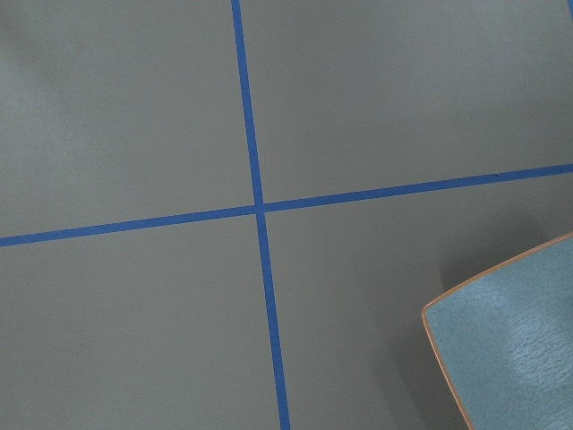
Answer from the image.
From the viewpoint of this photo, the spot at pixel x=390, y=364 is 0.435 m away.
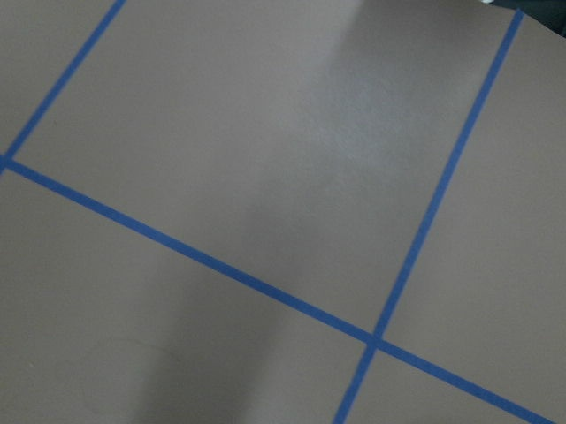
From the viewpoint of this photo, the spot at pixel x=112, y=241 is 0.389 m away.
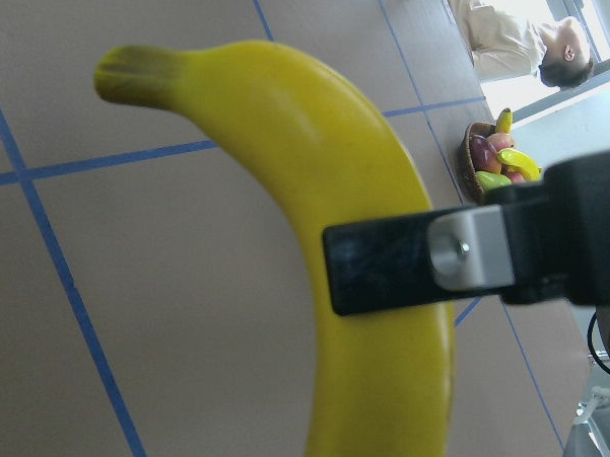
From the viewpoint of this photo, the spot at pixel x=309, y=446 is 0.147 m away.
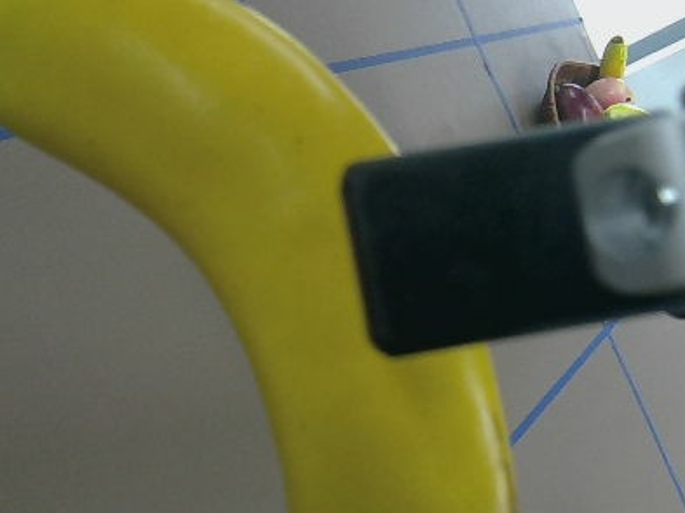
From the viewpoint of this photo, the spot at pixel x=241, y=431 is 0.552 m away.
